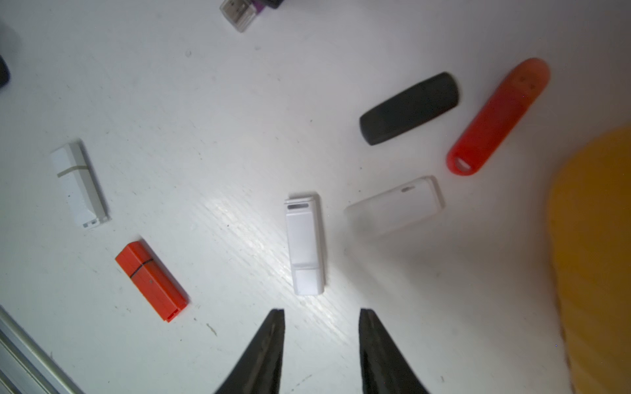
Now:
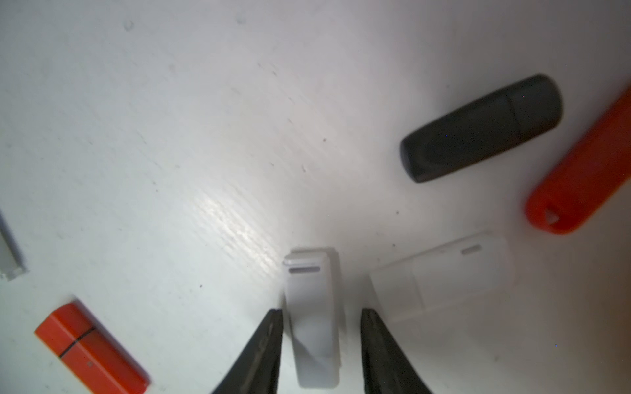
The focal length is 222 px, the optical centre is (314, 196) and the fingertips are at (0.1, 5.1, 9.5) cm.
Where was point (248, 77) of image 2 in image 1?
[262, 83]
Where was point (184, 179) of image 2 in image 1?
[219, 150]
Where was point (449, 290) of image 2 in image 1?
[396, 219]
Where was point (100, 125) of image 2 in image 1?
[166, 117]
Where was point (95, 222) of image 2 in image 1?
[159, 182]
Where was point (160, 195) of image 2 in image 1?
[203, 162]
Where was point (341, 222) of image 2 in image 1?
[322, 175]
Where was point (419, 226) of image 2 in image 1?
[376, 176]
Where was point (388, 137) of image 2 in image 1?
[351, 117]
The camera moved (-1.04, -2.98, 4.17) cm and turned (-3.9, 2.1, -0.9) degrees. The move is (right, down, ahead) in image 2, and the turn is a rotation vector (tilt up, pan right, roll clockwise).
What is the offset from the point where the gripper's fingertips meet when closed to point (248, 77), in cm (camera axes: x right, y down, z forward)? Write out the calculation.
In image 1: (262, 83)
Lens distortion: small, but non-square pixels can throw off triangulation
Estimated depth ≈ 8.1 cm
Right of the camera ≈ -2.4 cm
Down from the camera ≈ -4.1 cm
Offset = (right, down, depth) − fingertips = (-2.4, -4.1, 8.1) − (0.1, 5.1, 9.5) = (-2.5, -9.2, -1.4) cm
Would the fingertips close on that exact spot? no
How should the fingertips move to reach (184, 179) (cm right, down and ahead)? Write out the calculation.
In image 1: (219, 150)
Lens distortion: small, but non-square pixels can throw off triangulation
Estimated depth ≈ 8.9 cm
Right of the camera = (x − centre x) × depth / focal length = (184 − 314) × 8.9 / 222 = -5.2 cm
Down from the camera = (y − centre y) × depth / focal length = (179 − 196) × 8.9 / 222 = -0.7 cm
Offset = (right, down, depth) − fingertips = (-5.2, -0.7, 8.9) − (0.1, 5.1, 9.5) = (-5.3, -5.8, -0.6) cm
Would the fingertips close on that exact spot? no
